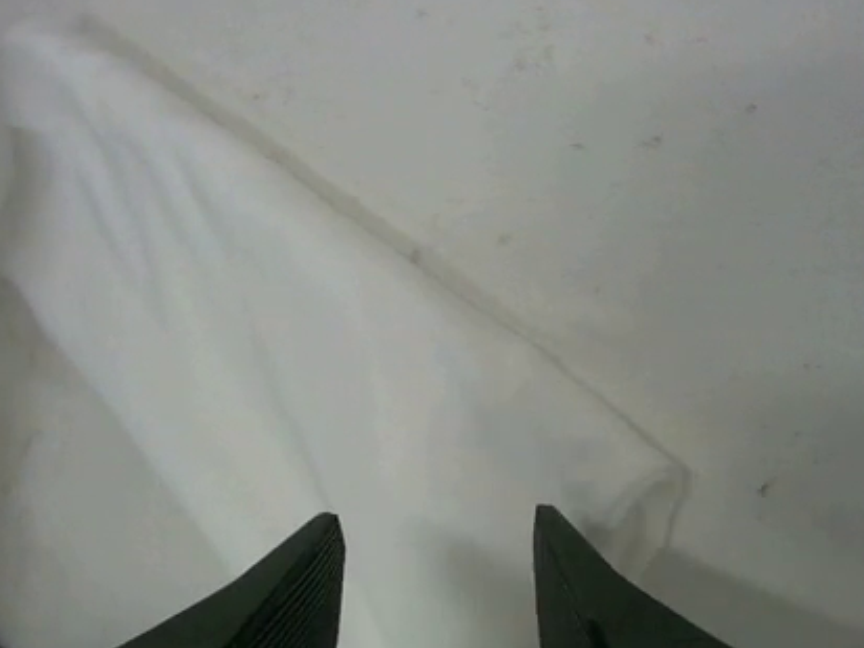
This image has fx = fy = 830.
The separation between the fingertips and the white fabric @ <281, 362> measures 116 mm.
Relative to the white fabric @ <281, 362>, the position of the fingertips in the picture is lower.
